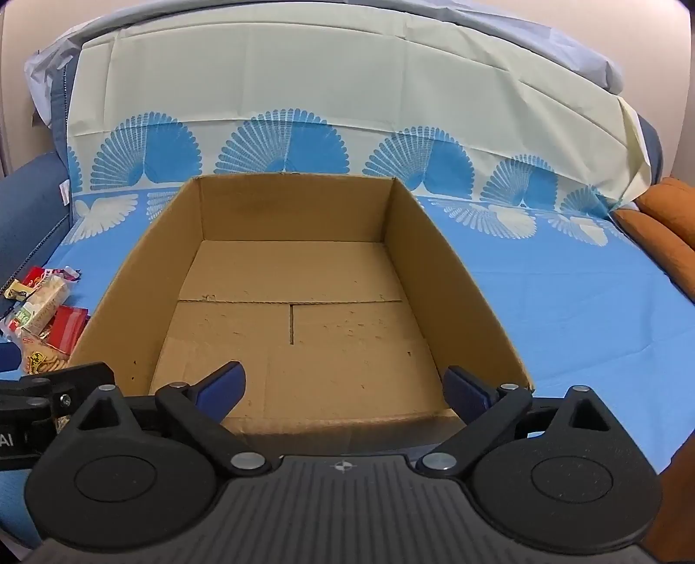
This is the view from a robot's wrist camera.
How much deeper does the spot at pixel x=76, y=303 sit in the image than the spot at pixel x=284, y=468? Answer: 29.8 centimeters
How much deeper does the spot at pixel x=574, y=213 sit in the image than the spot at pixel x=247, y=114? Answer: 21.8 centimeters
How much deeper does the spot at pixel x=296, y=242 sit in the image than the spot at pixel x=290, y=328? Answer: 12.8 centimeters
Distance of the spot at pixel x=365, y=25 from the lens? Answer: 50.6 centimeters
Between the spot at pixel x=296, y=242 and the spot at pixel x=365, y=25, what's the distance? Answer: 49.9 centimeters
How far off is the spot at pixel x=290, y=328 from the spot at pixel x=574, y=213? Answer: 90.4 centimeters
